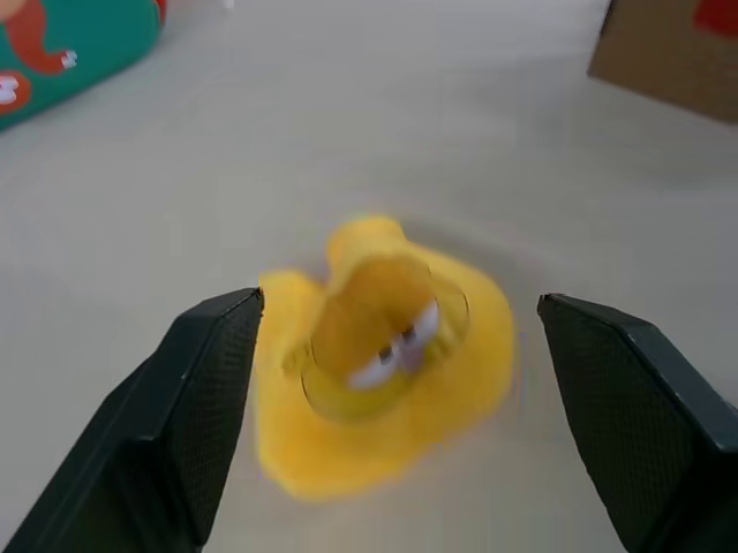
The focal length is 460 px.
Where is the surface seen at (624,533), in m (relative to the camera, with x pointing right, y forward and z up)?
(0.041, 0.072, -0.041)

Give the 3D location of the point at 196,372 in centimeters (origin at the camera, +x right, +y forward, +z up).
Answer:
(-2.5, 6.5, -1.4)

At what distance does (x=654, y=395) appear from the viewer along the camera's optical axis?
2.56 inches

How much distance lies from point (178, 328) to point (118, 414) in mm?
17

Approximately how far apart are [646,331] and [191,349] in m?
0.072

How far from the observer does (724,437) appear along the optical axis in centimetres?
5.7

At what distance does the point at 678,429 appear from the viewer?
6.1cm

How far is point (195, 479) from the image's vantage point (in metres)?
0.066

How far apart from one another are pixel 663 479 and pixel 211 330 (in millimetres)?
70

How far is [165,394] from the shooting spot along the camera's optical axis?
61mm

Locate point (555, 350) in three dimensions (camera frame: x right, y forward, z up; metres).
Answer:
(0.041, 0.099, -0.016)

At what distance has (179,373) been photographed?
0.209ft

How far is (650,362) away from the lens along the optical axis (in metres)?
0.067

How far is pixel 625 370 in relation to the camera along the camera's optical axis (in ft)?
0.234

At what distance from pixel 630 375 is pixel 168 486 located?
0.228ft

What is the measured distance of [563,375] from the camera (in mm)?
94
